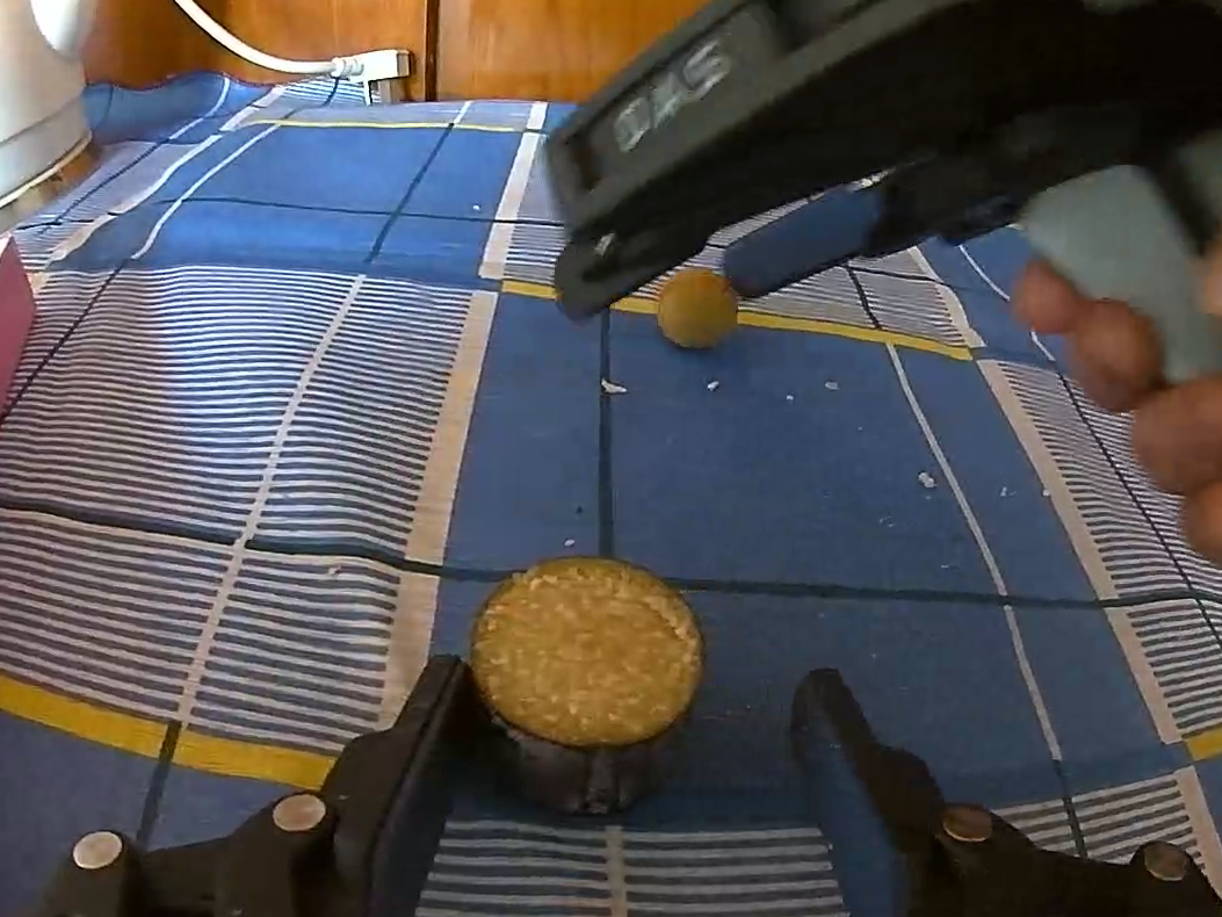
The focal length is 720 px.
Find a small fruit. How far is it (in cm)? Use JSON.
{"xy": [699, 302], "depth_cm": 19.4}
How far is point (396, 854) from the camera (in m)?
0.07
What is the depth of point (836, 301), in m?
0.24
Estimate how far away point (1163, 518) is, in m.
0.18
